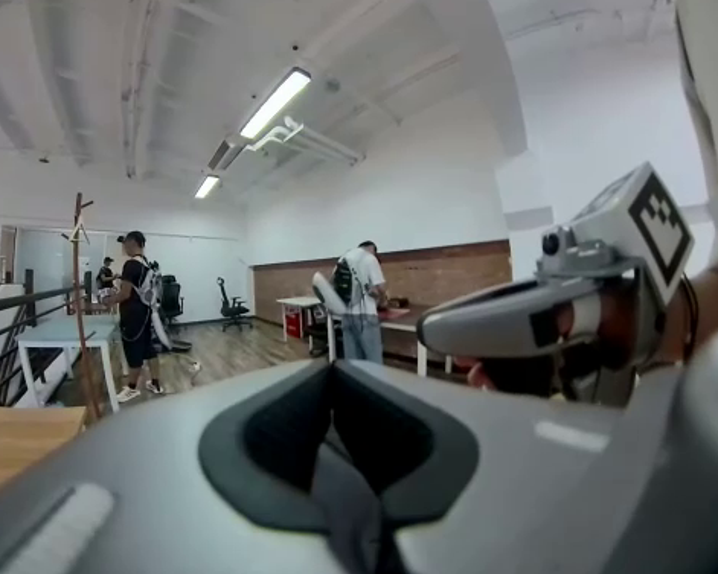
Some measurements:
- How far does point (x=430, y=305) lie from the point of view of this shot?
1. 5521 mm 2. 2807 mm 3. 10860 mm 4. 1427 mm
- 2
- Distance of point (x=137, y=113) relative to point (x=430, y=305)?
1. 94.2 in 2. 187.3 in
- 2
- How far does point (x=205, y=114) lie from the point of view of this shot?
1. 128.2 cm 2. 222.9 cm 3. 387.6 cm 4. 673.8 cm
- 2
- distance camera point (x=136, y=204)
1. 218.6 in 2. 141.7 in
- 2
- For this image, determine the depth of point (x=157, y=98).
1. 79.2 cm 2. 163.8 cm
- 2
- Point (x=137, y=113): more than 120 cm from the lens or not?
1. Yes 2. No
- 1
